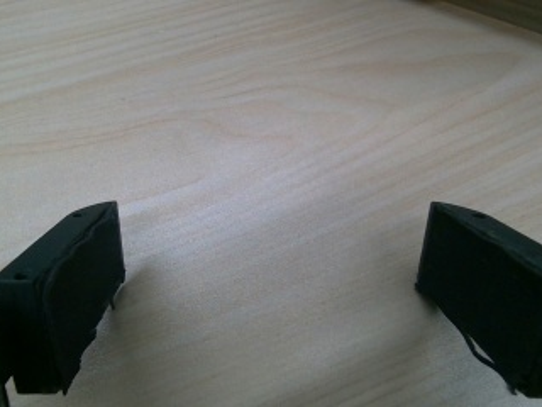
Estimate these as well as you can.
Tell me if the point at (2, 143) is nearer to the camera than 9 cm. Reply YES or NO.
NO
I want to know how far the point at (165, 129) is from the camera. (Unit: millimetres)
I'd say 127 mm.
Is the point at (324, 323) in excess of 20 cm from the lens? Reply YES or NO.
NO
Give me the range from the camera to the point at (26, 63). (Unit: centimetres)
Its depth is about 14.0 cm.
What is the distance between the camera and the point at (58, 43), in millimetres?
Approximately 147 mm.
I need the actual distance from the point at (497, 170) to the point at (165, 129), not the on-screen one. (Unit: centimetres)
Approximately 11.1 cm.
